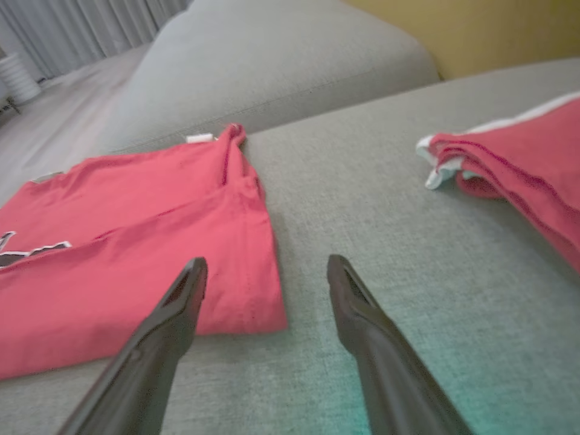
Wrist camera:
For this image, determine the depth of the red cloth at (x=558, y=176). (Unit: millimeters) 116 mm.
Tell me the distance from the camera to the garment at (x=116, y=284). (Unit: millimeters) 144 mm.
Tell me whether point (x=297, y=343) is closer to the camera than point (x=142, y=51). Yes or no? Yes.
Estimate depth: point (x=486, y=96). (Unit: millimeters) 256 mm.
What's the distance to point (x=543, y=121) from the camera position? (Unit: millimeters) 160 mm.
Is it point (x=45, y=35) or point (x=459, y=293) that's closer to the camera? Point (x=459, y=293).
